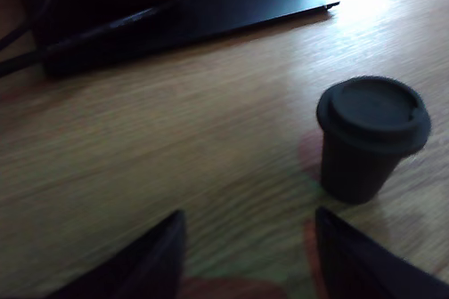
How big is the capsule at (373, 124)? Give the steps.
Physical span ≈ 4.2 cm
Edges: (371, 75), (377, 192)
Apparent span = sqrt((377 - 371)^2 + (192 - 75)^2) = 117 px
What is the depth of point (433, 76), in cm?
21.3
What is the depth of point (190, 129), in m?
0.177
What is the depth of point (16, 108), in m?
0.181
